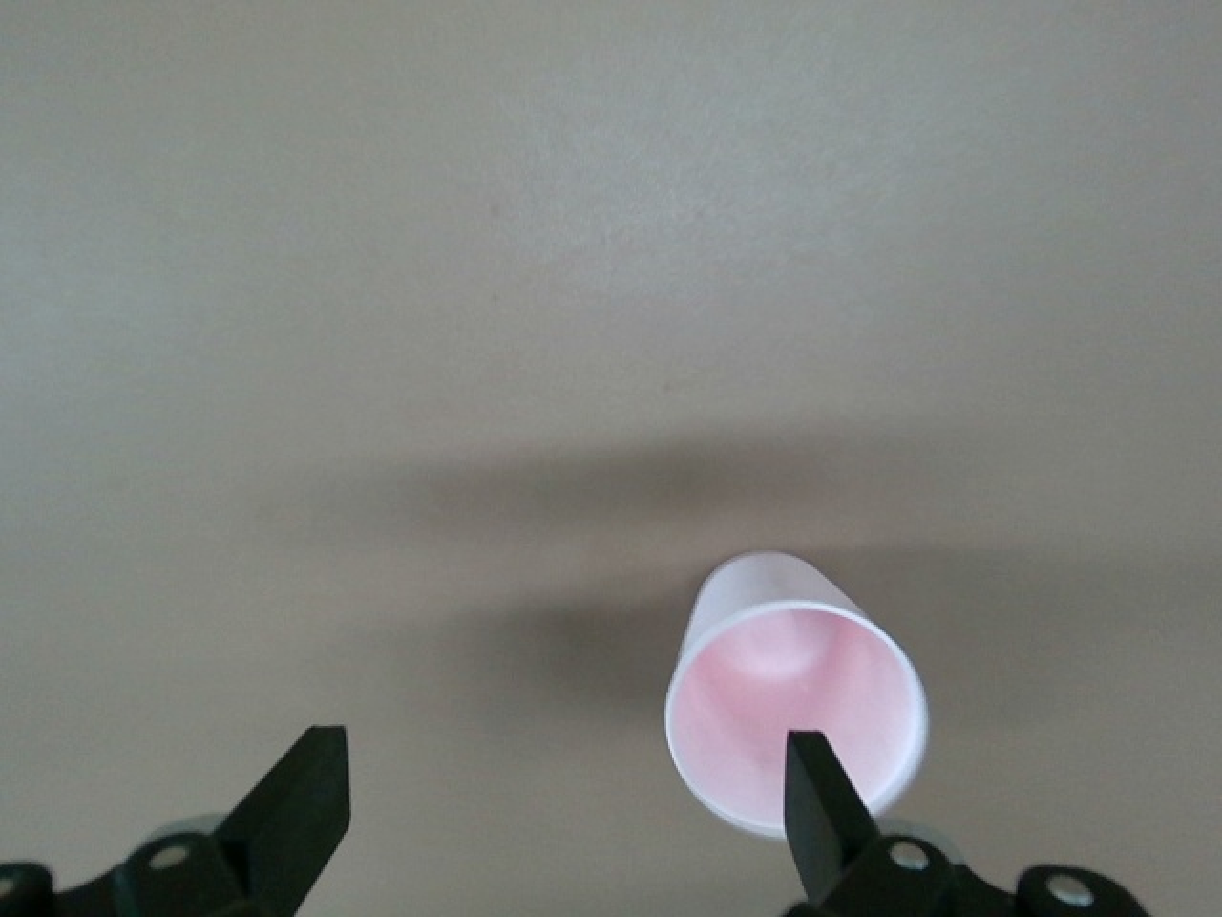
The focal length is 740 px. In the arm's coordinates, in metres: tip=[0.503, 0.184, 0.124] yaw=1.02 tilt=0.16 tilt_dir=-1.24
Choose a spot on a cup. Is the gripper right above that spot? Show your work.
Cup: pixel (778, 654)
Where the gripper would land: (622, 561)
Gap right in the picture ≈ 0.058 m
Gap up in the picture ≈ -0.031 m
Picture right, in the arm's axes = (cos(yaw), sin(yaw)) = (cos(1.02), sin(1.02)) = (0.523, 0.852)
Picture up, in the arm's axes = (-sin(yaw), cos(yaw)) = (-0.852, 0.523)
Move = gap right × picture right + gap up × picture up = 0.058 × (0.523, 0.852) + (-0.031) × (-0.852, 0.523) = (0.057, 0.033) m
New position = tip + move = (0.503, 0.184) + (0.057, 0.033) = (0.560, 0.217) m
Length of the move = √(0.057² + 0.033²) = 0.066 m
Lined up (within 0.02 m)? 0.066 ≥ 0.02, so no
